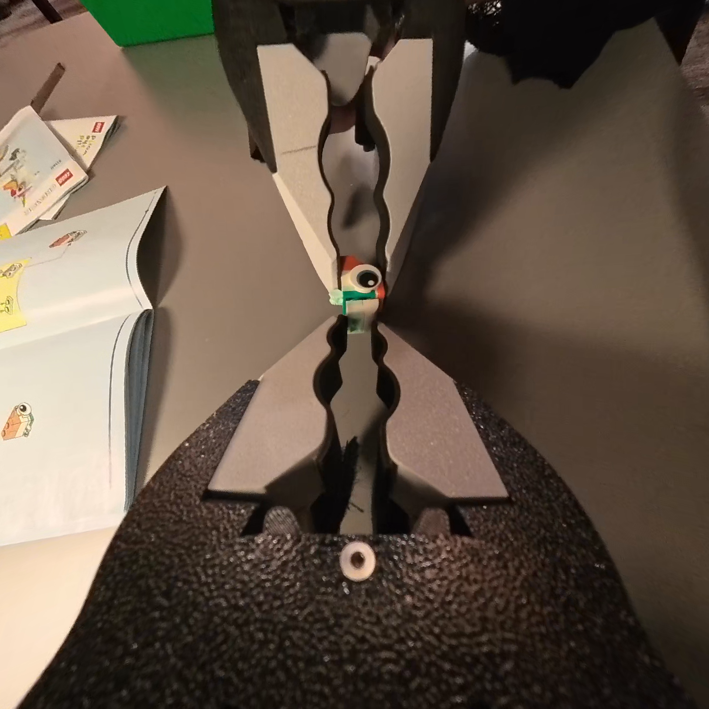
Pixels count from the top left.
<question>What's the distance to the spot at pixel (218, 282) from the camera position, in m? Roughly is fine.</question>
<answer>0.20 m</answer>
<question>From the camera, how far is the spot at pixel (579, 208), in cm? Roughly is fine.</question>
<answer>16 cm</answer>
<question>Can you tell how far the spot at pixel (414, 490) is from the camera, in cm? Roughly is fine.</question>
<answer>7 cm</answer>
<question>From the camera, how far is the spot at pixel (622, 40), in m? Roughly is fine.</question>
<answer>0.19 m</answer>
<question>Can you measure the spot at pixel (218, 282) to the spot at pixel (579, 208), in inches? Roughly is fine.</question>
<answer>9 in</answer>
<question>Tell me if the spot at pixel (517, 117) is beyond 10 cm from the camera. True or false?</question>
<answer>True</answer>
